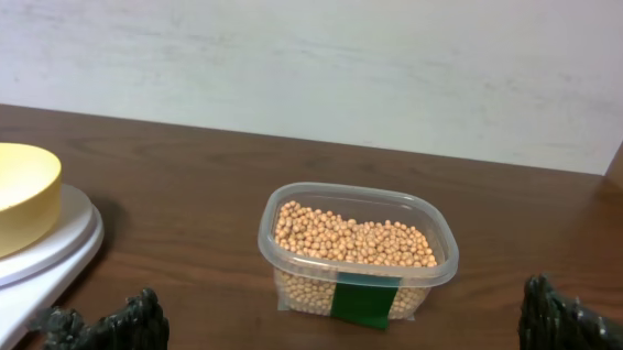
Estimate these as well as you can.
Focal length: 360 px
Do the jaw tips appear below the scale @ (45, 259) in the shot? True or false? True
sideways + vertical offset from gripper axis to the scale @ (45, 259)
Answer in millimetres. 218 mm to the left, 83 mm down
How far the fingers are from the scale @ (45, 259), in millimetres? 278 mm
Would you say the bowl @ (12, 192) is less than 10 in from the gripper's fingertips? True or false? False
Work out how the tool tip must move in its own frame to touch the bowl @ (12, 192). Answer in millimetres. 274 mm to the left, 51 mm down, 202 mm forward
